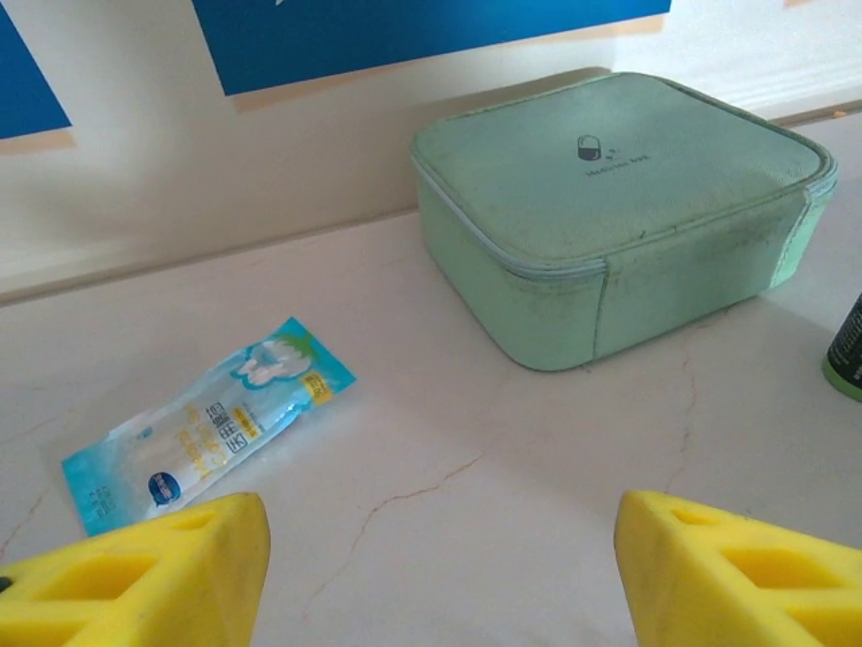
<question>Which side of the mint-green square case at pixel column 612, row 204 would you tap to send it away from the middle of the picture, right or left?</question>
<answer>Left</answer>
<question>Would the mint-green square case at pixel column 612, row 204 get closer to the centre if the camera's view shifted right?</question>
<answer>Yes</answer>
